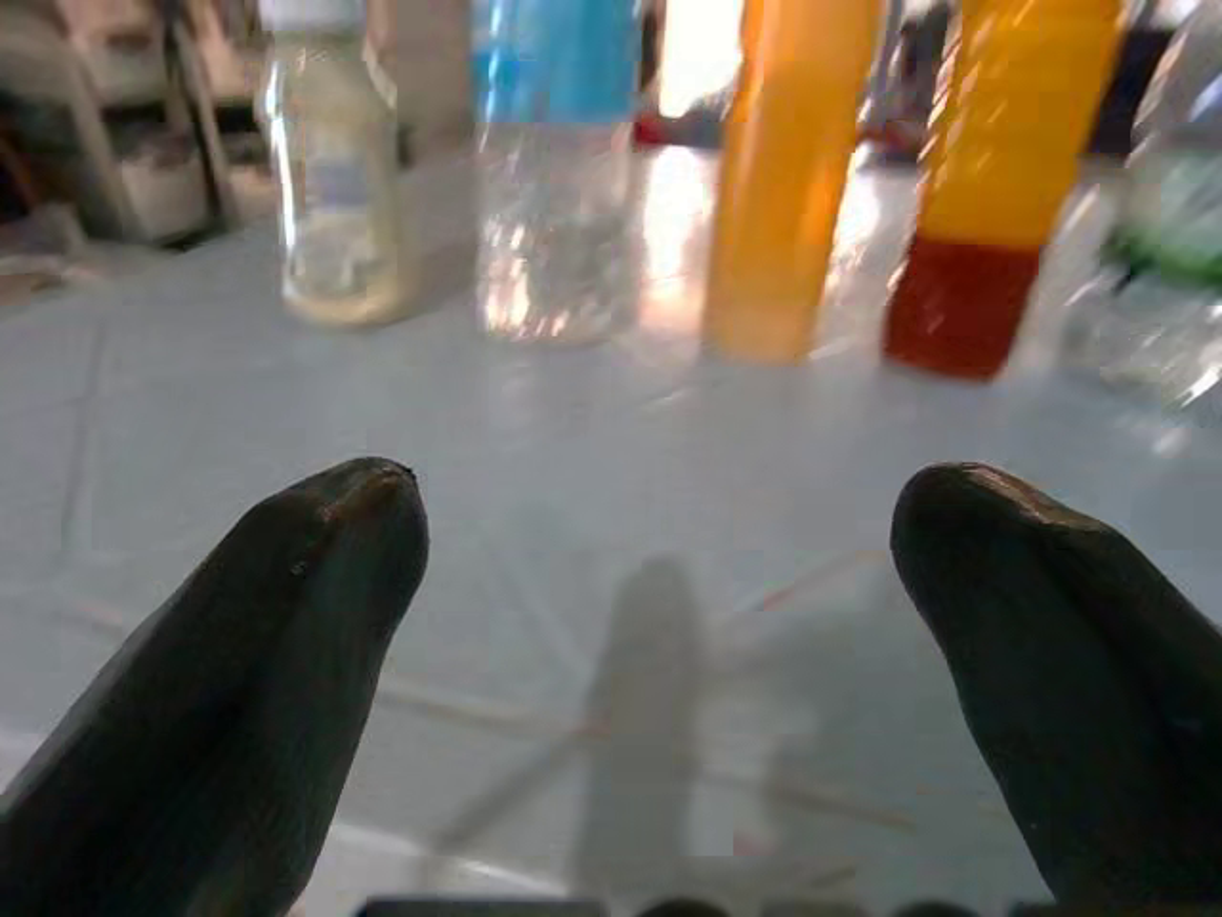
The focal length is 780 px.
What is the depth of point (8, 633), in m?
0.189
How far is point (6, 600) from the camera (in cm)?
19.9
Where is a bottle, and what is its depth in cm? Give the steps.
Position in the image: (1028, 65)
Endpoints: (924, 158), (1066, 197)
Size in the image = √((1066 − 924)² + (197 − 158)²) = 147 px
True size ≈ 5.6 cm
Depth = focal length × true size ÷ size in the image = 780 × 5.6 ÷ 147 = 29.7 cm
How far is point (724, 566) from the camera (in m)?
0.222
